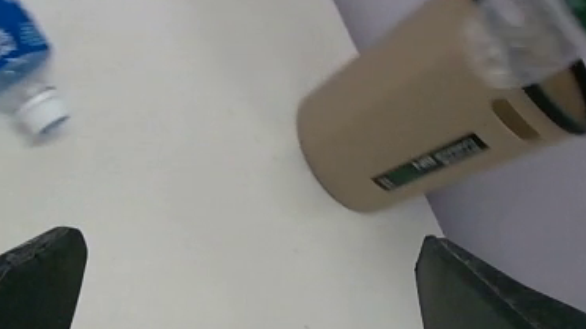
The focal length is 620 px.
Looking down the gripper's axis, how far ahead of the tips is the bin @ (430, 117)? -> The fingertips would draw level with the bin @ (430, 117) after a forward move of 12.6 in.
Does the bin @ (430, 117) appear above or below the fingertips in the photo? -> The bin @ (430, 117) appears above the fingertips in the photo.
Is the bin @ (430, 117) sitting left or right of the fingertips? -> To reach the bin @ (430, 117), the hand has to go right.
